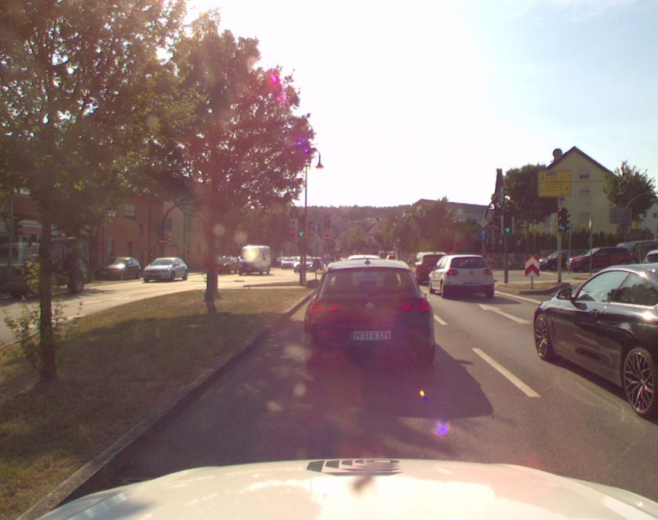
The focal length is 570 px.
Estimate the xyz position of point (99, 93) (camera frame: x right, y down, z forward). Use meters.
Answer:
(-2.02, -1.45, 5.02)

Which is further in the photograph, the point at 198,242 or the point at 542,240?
the point at 198,242

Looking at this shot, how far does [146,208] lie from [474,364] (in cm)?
4854

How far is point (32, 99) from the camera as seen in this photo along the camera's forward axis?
5082 mm

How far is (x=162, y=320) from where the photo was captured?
492 inches

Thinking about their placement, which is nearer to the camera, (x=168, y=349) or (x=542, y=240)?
(x=168, y=349)

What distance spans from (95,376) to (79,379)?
28cm

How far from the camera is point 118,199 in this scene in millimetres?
34132

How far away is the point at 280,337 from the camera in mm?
10463

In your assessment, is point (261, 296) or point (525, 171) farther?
point (525, 171)

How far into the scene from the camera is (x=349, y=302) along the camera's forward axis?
7060mm

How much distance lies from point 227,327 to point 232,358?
3308mm

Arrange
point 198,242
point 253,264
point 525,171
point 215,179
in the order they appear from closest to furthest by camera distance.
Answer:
1. point 215,179
2. point 253,264
3. point 525,171
4. point 198,242

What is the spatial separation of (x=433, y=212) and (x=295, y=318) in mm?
47818

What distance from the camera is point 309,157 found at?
15.6m

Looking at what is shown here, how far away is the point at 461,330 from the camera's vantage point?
10.8m

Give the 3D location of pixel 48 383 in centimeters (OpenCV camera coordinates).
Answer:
(-292, 127, 603)

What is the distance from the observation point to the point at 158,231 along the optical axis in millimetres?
55078

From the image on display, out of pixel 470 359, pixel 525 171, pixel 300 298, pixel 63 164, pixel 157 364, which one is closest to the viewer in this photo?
pixel 63 164

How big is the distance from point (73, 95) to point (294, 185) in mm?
10391

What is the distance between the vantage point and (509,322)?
12.1 metres

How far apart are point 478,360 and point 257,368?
303 cm

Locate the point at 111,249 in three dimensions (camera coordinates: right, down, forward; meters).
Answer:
(-17.34, -0.87, 45.59)
